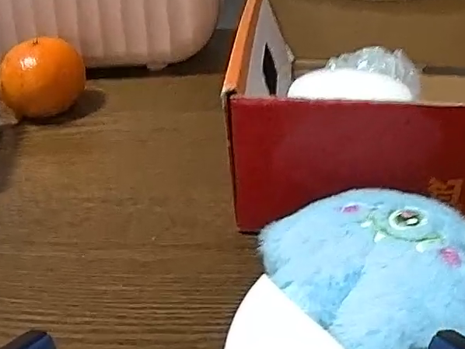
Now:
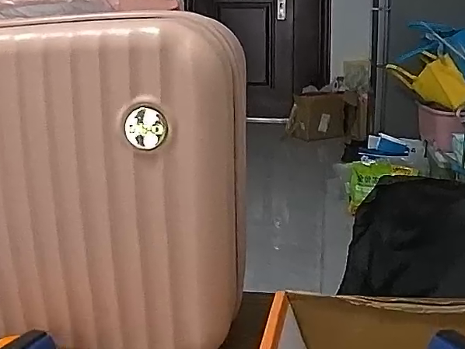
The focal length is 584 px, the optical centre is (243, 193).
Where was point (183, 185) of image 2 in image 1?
out of view
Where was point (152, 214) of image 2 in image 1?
out of view
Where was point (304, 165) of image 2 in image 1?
hidden
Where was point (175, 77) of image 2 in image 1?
out of view
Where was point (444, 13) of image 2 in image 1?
out of view
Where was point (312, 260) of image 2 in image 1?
hidden
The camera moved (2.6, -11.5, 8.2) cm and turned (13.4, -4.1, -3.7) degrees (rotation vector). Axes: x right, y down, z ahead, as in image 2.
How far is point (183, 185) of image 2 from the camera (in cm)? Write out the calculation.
Same point in image 1: out of view, so can't triangulate
Estimated depth: about 33.8 cm
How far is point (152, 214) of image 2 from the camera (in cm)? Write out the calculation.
Same point in image 1: out of view, so can't triangulate
Estimated depth: about 34.5 cm
